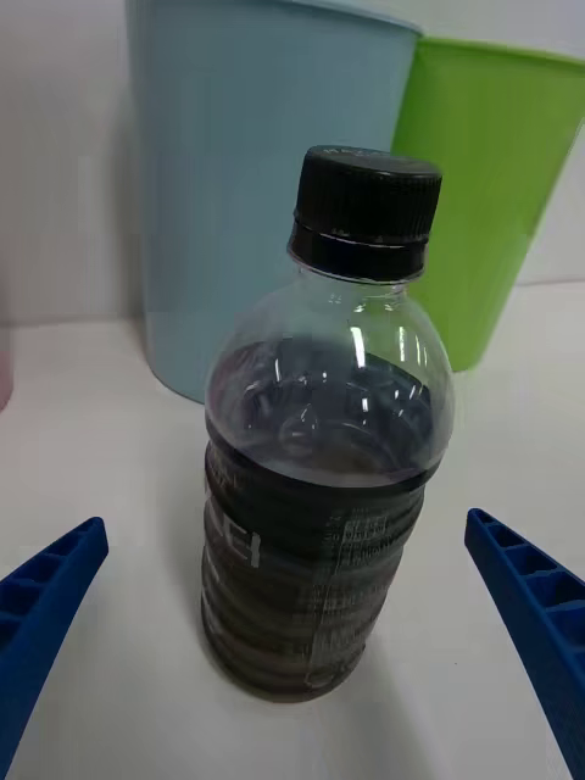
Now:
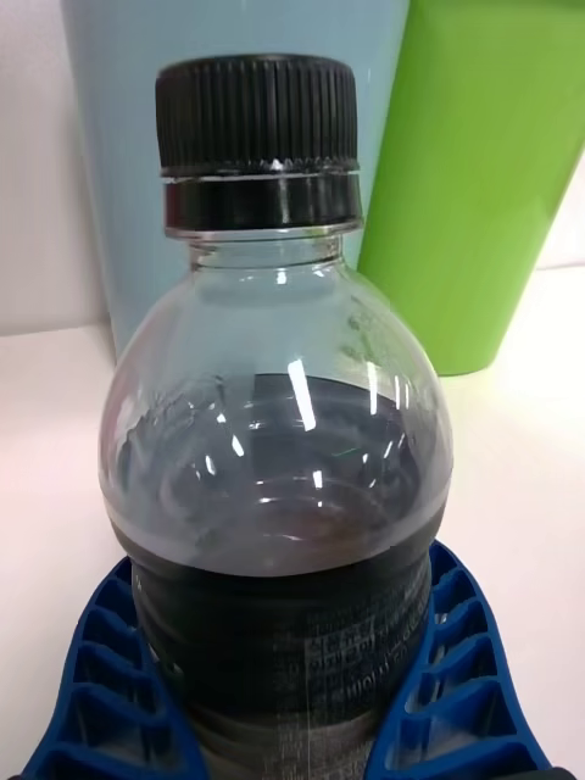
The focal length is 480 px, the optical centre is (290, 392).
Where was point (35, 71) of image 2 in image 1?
[92, 95]
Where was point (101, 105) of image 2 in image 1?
[161, 130]
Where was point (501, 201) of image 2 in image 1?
[488, 220]
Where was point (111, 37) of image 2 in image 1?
[176, 78]
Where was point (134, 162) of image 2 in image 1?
[186, 177]
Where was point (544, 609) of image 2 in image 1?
hidden
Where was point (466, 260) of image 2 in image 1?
[457, 269]
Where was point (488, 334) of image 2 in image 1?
[475, 336]
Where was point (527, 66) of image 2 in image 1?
[509, 109]
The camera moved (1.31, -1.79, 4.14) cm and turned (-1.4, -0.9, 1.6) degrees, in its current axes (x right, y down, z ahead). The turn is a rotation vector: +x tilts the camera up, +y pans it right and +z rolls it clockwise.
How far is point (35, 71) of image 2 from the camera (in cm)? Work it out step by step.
Same point in image 1: (92, 95)
Lens distortion: small
With the camera's turn undone = (92, 95) rotated by (1.4, 0.9, -1.6) degrees = (89, 86)
Shift in x = 89 - 35 = 54 px
Pixels from centre = 89 - 290 = -201 px
Depth = (focal length × move right - pixels from centre × move ahead) / shift = (480 × 1.31 - (-201) × 4.14) / 54 = (628.8 - (-832.14)) / 54 = 1460.94 / 54 = 27.1 cm
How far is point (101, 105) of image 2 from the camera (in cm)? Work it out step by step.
Same point in image 1: (161, 130)
Lens distortion: small
With the camera's turn undone = (161, 130) rotated by (1.4, 0.9, -1.6) degrees = (160, 119)
Shift in x = 160 - 101 = 59 px
Pixels from centre = 160 - 290 = -130 px
Depth = (focal length × move right - pixels from centre × move ahead) / shift = (480 × 1.31 - (-130) × 4.14) / 59 = (628.8 - (-538.2)) / 59 = 1167 / 59 = 19.8 cm
